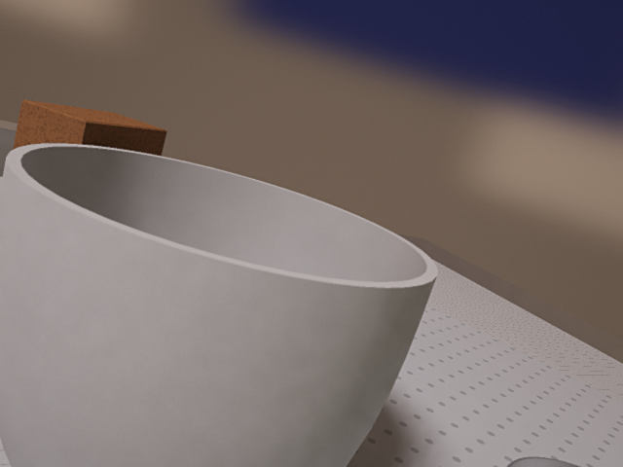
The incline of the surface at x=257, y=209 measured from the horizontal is 89°.
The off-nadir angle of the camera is 78°.
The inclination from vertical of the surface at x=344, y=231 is 0°.
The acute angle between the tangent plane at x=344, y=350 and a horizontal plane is 89°.
